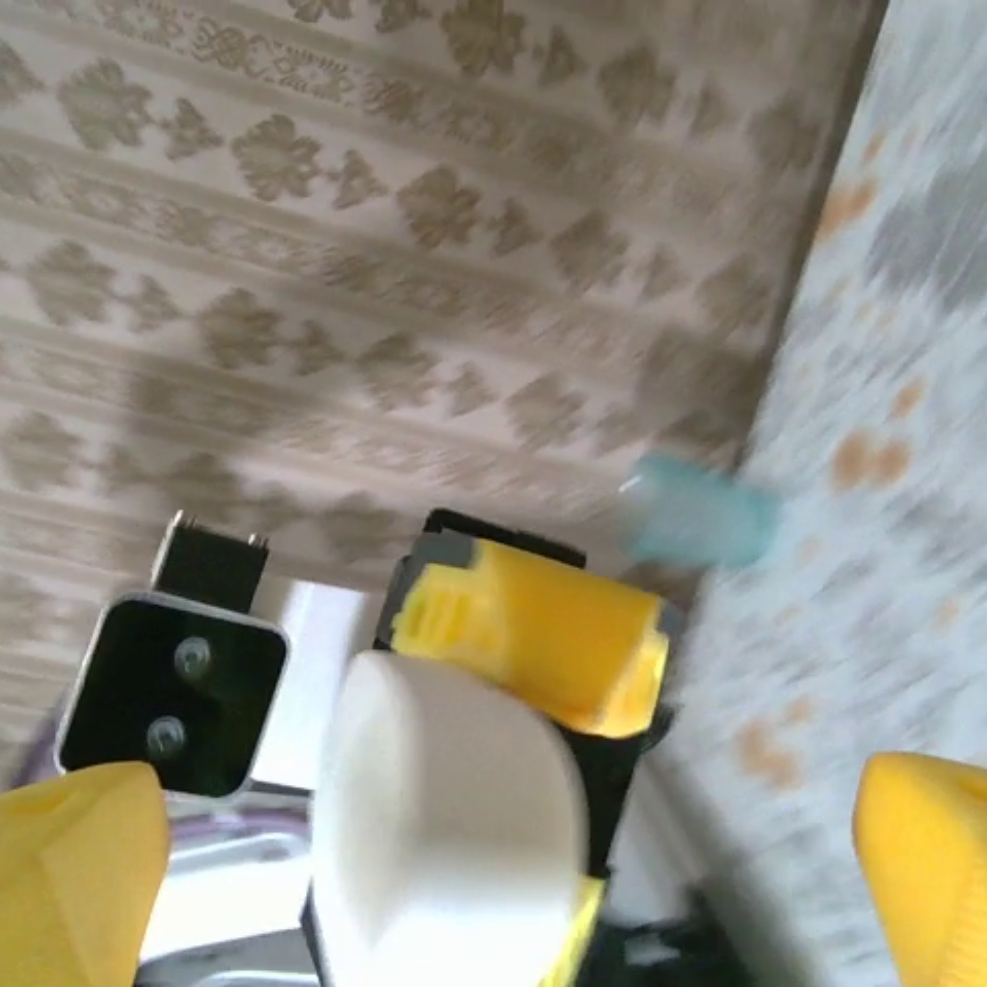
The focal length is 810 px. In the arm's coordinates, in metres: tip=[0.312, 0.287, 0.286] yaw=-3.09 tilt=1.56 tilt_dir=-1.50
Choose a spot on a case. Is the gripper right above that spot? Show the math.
Case: pixel (445, 825)
Where the gripper would land: (511, 798)
Error right in the picture ≈ -0.001 m
Error up in the picture ≈ -0.005 m
Picture right, in the arm's axes = (cos(yaw), sin(yaw)) = (cos(-3.09), sin(-3.09)) = (-0.999, -0.052)
Picture up, in the arm's axes = (-sin(yaw), cos(yaw)) = (0.052, -0.999)
Move = error right · picture right + error up · picture up = -0.001 · (-0.999, -0.052) + (-0.005) · (0.052, -0.999) = (0.001, 0.005) m
Target = tip + move = (0.312, 0.287) + (0.001, 0.005) = (0.313, 0.292) m
Length of the move = √(0.001² + 0.005²) = 0.005 m
Lined up (within 0.02 m)? 0.005 < 0.02, so yes
